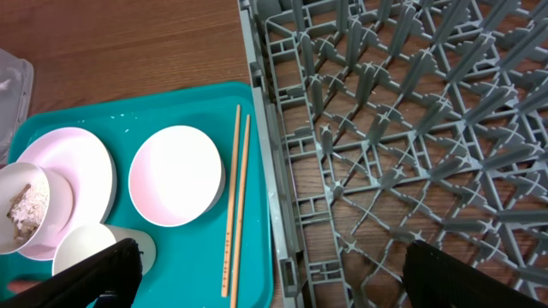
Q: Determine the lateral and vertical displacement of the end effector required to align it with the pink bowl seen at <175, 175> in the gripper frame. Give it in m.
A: 0.128 m to the left and 0.108 m down
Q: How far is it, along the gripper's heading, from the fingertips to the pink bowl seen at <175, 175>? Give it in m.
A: 0.248 m
